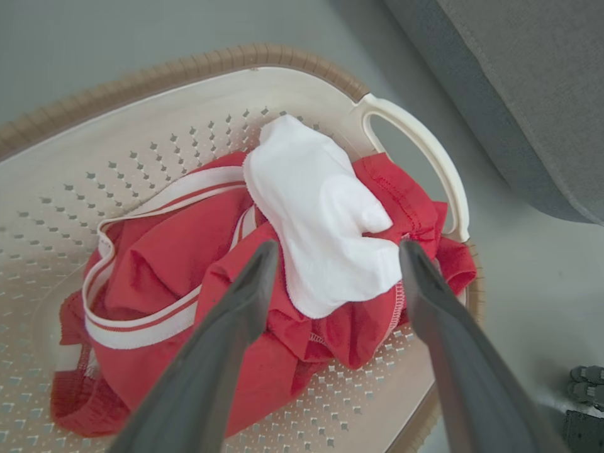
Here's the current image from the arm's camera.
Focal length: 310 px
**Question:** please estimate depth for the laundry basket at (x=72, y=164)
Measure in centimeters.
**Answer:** 14.3cm

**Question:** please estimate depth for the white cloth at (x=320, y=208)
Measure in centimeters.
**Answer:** 17.1cm

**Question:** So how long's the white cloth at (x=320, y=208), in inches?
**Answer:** 5.1in

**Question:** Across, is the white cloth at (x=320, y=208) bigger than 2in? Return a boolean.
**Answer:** true

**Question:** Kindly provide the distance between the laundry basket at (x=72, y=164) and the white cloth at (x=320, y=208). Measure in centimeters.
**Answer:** 12.5cm

